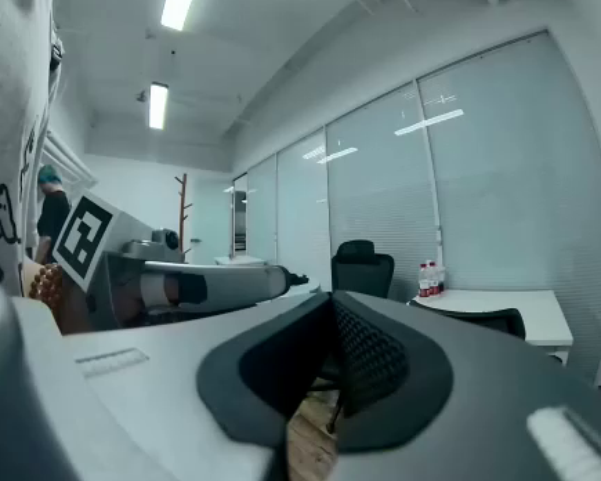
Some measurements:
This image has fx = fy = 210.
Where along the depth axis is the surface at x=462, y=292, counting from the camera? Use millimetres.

~1053 mm.

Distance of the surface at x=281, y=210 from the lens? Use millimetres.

~2843 mm.

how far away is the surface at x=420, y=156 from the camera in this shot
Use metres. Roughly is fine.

~1.23 m.

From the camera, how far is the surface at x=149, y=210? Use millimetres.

~3710 mm.

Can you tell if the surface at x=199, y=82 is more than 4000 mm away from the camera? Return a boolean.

False

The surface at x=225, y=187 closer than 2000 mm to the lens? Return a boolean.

False

